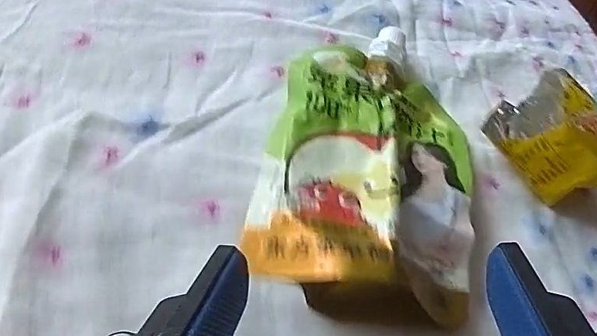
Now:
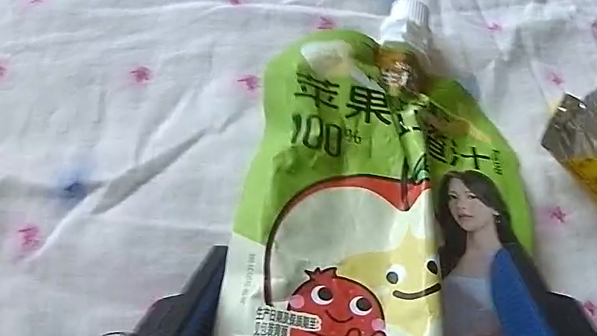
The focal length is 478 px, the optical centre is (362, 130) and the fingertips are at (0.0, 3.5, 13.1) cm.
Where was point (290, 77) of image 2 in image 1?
[306, 70]
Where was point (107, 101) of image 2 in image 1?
[173, 71]
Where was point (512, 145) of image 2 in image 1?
[462, 130]
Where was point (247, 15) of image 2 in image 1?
[277, 27]
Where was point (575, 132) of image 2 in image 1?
[509, 128]
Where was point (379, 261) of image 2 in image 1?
[359, 177]
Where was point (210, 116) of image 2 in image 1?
[250, 89]
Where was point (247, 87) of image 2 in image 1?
[277, 74]
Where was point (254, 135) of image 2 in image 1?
[280, 103]
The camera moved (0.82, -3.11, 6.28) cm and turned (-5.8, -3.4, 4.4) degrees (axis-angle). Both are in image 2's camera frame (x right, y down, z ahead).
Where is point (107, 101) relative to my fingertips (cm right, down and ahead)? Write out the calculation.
Match in image 1: (173, 71)
Lens distortion: too large to triangulate
Depth by eye ≈ 13.9 cm
Right of the camera ≈ -8.3 cm
Down from the camera ≈ -0.9 cm
Offset = (right, down, depth) - fingertips = (-8.3, -0.9, 13.9) - (0.0, 3.5, 13.1) = (-8.3, -4.4, 0.8) cm
Would the fingertips close on that exact spot? no
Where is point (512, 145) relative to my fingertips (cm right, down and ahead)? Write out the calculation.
Match in image 1: (462, 130)
Lens distortion: small
With the camera's turn undone = (462, 130) rotated by (5.8, 3.4, -4.4) degrees = (491, 72)
Parallax in y = 72 - 145 = -73 px
Pixels from centre = 72 - 130 = -58 px
Depth = (focal length · move down - pixels from centre · move ahead) / parallax = (478 · (-3.11) - (-58) · 6.28) / (-73) = (-1486.58 - (-364.24)) / (-73) = -1122.34 / (-73) = 15.4 cm
Right of the camera = (x - centre x) · depth / focal length = (512 - 362) · 15.4 / 478 = 4.8 cm
Down from the camera = (y - centre y) · depth / focal length = (145 - 130) · 15.4 / 478 = 0.5 cm
Offset = (right, down, depth) - fingertips = (4.8, 0.5, 15.4) - (0.0, 3.5, 13.1) = (4.8, -3.0, 2.3) cm
Would the fingertips close on that exact spot? no
